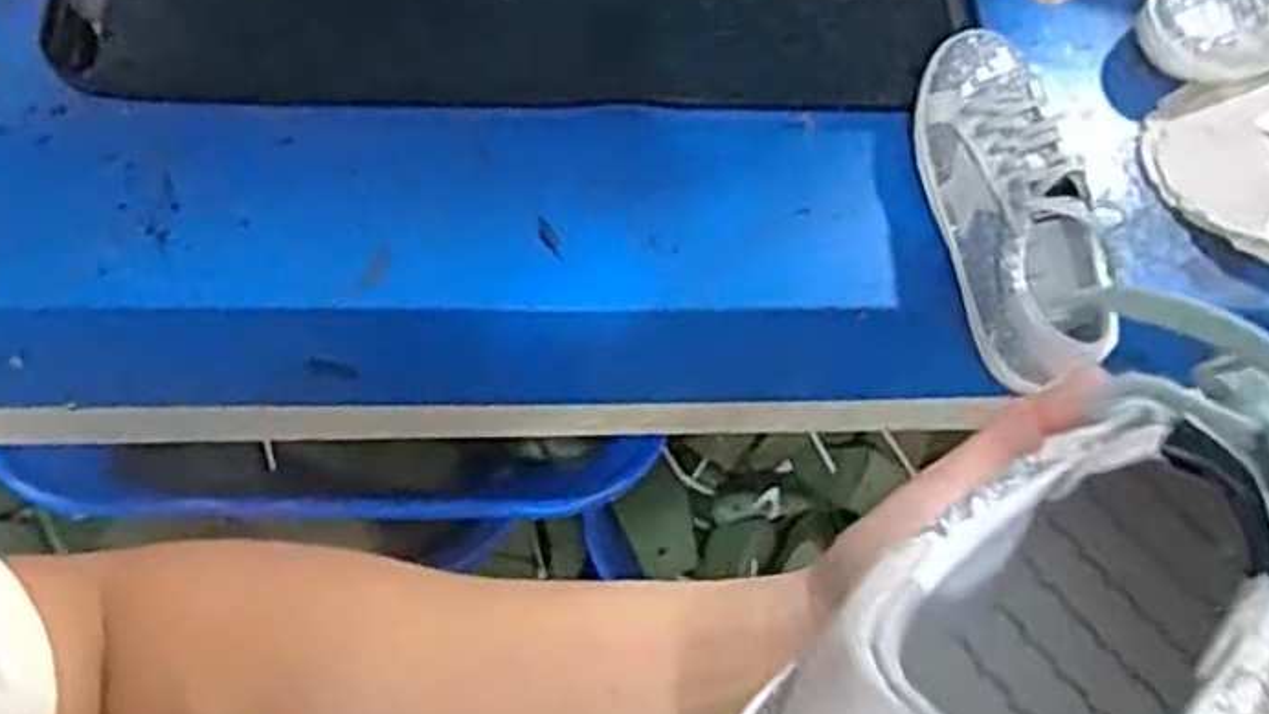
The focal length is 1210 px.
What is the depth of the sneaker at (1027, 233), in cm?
75.4
